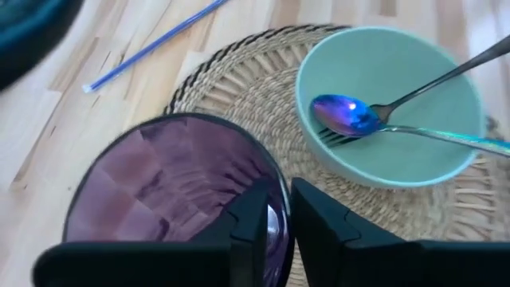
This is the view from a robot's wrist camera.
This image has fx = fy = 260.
Which side edge of the image is the thin dark utensil handle at (492, 51) not nearer to than the spoon at (343, 112), left or right? Answer: left
Which object has less sideways clearance from the picture's right border, the thin dark utensil handle at (492, 51) or the spoon at (343, 112)? Answer: the thin dark utensil handle
